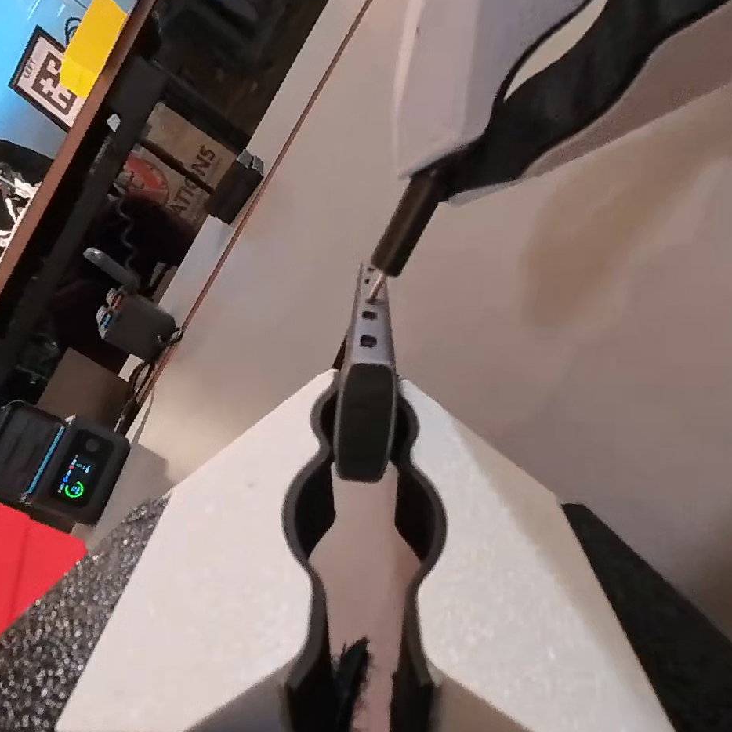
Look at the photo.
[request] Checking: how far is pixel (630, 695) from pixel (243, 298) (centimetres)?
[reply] 41 centimetres.
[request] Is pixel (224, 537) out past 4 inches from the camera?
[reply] No.
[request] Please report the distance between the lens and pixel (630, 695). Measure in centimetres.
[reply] 6 centimetres.
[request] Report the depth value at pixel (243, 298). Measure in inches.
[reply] 18 inches.
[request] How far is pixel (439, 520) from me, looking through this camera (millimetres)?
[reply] 90 millimetres.
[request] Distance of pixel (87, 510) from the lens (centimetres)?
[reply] 47 centimetres.
